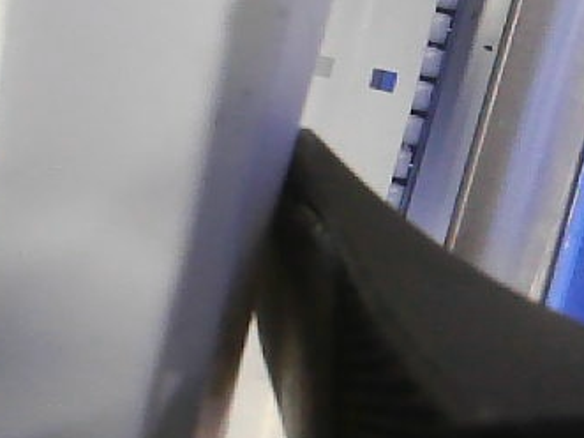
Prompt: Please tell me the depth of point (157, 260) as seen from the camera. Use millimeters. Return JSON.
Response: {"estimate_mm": 83}

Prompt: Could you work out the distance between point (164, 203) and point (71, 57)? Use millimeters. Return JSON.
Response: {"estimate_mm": 16}

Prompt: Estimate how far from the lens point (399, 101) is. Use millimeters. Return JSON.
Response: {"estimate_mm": 340}

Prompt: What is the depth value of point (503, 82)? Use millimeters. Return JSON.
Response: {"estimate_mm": 289}

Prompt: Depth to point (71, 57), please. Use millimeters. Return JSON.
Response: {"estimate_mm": 80}

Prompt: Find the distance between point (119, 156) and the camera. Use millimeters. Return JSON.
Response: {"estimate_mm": 81}

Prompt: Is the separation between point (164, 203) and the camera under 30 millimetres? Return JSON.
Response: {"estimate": false}

